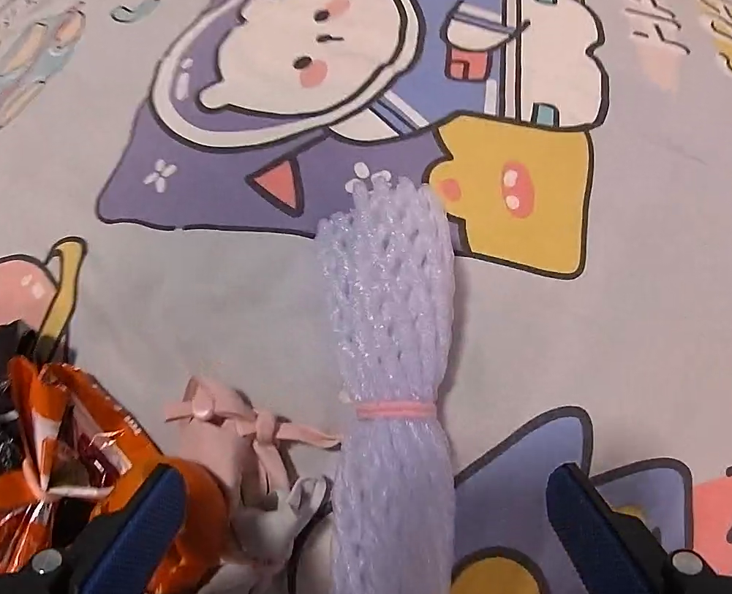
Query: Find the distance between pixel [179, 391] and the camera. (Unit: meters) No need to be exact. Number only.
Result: 0.17
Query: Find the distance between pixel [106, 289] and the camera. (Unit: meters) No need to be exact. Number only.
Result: 0.20
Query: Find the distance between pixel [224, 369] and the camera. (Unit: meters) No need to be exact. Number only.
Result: 0.17
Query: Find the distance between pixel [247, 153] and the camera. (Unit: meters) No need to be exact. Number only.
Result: 0.21
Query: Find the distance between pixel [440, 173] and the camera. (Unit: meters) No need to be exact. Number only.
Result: 0.19
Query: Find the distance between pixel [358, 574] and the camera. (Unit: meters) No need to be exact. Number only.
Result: 0.13
